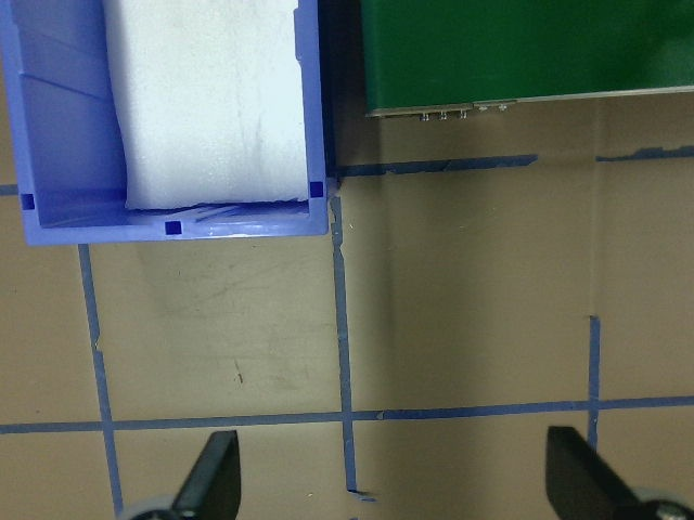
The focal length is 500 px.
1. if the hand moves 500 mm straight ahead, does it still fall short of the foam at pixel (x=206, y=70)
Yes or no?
No
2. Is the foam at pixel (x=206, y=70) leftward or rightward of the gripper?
Left
